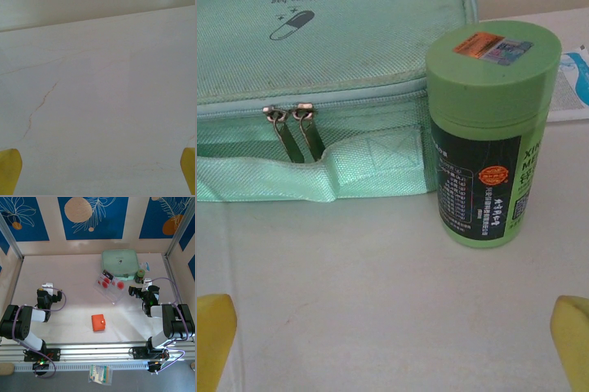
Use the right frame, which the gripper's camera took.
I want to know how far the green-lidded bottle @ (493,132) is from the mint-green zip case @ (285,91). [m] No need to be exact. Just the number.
0.10
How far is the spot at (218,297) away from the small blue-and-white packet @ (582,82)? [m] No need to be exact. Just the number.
0.29
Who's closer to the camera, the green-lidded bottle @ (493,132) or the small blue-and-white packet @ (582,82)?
green-lidded bottle
